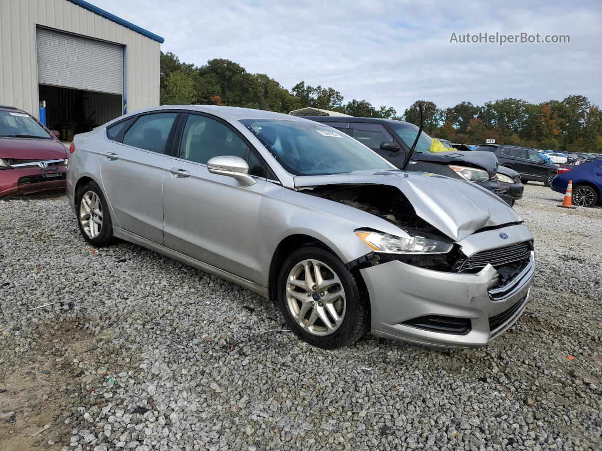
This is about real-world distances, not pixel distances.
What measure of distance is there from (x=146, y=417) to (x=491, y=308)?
77.4 inches

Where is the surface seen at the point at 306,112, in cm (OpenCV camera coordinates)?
(47, -903, 3550)

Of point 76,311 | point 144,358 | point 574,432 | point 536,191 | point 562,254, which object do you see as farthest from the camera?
point 536,191

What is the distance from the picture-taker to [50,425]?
6.87ft

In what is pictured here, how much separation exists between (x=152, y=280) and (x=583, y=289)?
4158mm

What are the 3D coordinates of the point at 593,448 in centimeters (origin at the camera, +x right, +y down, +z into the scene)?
(141, 108, 214)

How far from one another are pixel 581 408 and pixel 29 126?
925cm

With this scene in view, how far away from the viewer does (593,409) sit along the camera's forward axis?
2441 mm

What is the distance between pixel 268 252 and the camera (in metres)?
3.06

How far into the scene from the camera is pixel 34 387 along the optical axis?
7.77 feet

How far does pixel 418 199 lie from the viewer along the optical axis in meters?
2.79

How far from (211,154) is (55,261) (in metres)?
1.98

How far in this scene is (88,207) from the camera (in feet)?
15.5

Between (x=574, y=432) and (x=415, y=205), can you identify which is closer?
(x=574, y=432)

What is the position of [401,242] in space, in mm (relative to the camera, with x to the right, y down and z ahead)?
(580, 99, 2568)

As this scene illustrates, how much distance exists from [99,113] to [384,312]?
2593 cm

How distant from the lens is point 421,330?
8.45 feet

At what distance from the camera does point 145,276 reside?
4.04 meters

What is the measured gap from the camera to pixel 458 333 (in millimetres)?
2588

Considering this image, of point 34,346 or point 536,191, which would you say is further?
point 536,191

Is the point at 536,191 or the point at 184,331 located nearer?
the point at 184,331

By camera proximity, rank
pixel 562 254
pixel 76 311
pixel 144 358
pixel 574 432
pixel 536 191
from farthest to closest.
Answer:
pixel 536 191 → pixel 562 254 → pixel 76 311 → pixel 144 358 → pixel 574 432

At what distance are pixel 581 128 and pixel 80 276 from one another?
88.9 m
